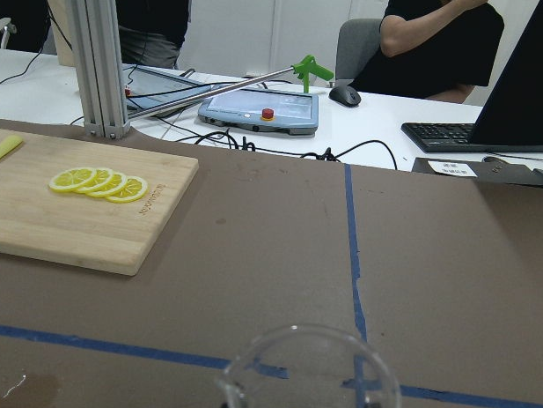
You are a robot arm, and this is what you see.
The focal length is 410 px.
Operator: Does the camera see the spot at pixel x=392, y=25 at a greater distance than the spot at pixel x=42, y=285? Return a boolean.
Robot: true
Operator: Is the spot at pixel x=414, y=289 more remote from the camera than the spot at pixel x=285, y=30? Return a boolean.
Robot: false
Operator: dist the spot at pixel x=165, y=88 to the spot at pixel x=42, y=285?
Robot: 0.778 m
Operator: Not the pixel distance, the real one: how far is the spot at pixel x=392, y=25 from the spot at pixel x=285, y=30?
Robot: 1.037 m
Operator: Give me the depth of the spot at pixel x=395, y=115.
Robot: 1.160 m
Operator: Along the viewing direction, how far away is the spot at pixel x=165, y=88?
Robot: 1.083 m
Operator: Work out how far the spot at pixel x=262, y=178 is from the camera's viewpoint.
Robot: 0.619 m
